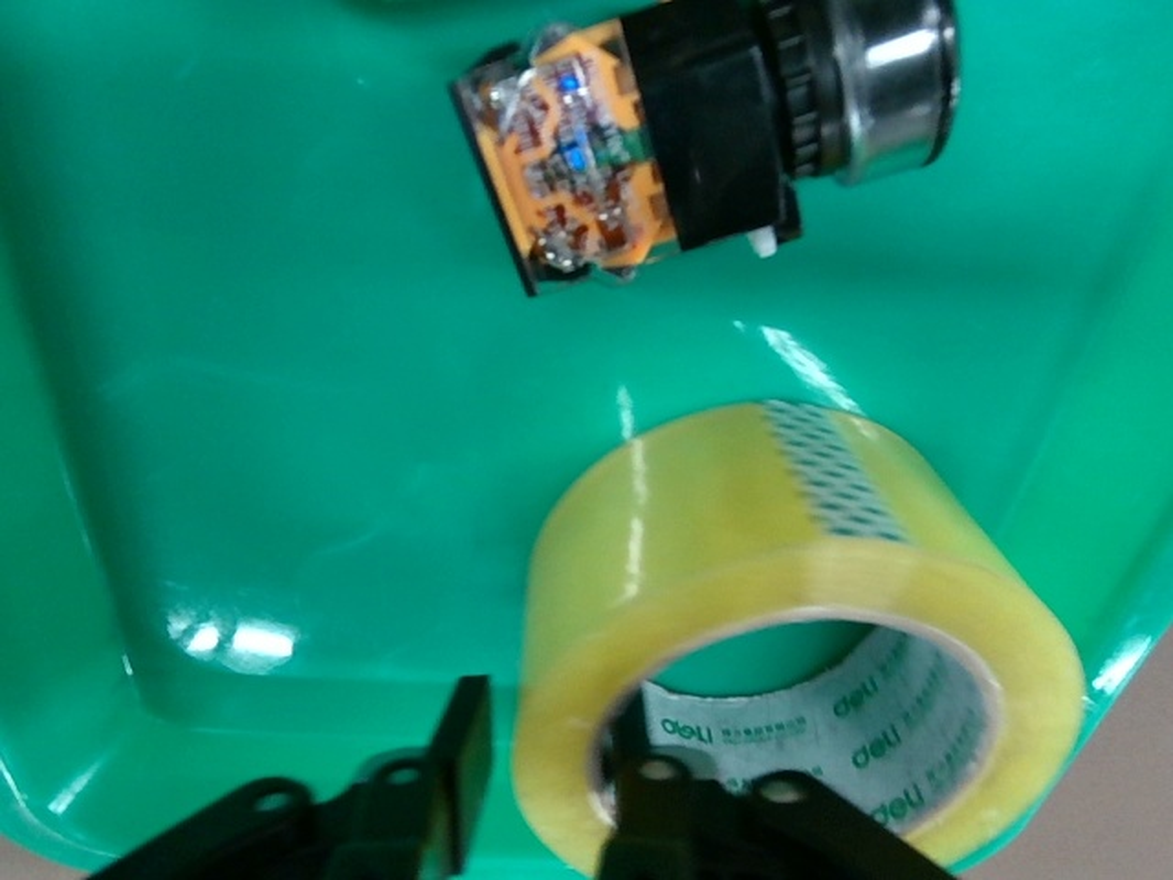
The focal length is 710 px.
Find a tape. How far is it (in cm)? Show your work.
Location: (746, 517)
Opposite edges: (527, 640), (1062, 627)
Span in the image = sqrt((1062 - 527)^2 + (640 - 627)^2) = 535 px
Actual span ≈ 9.7 cm
Distance from the camera = focal length * actual span / span in the image = 710 * 9.7 / 535 = 12.9 cm
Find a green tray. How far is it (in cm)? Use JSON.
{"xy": [299, 422], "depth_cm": 14.8}
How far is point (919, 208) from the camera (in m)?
0.130
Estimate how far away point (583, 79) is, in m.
0.095
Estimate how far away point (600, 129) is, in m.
0.098
